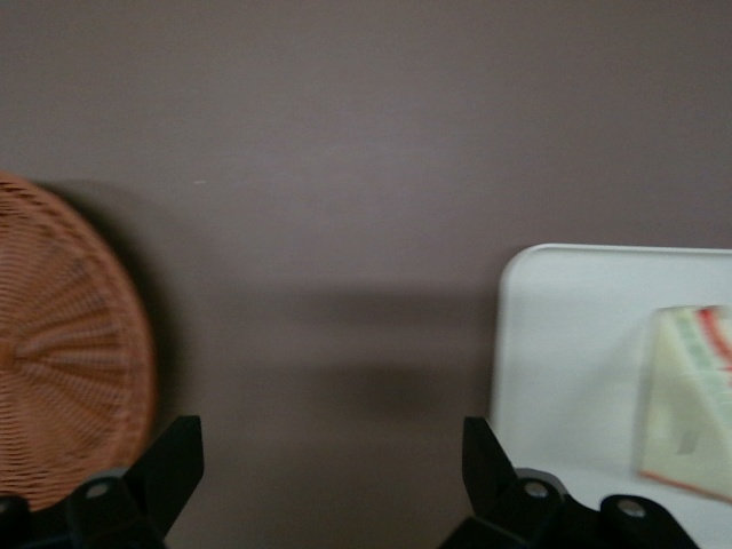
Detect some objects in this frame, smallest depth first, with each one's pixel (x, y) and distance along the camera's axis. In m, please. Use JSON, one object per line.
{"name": "white plastic tray", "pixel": [573, 319], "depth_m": 0.357}
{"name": "brown wicker basket", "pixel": [77, 366], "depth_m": 0.357}

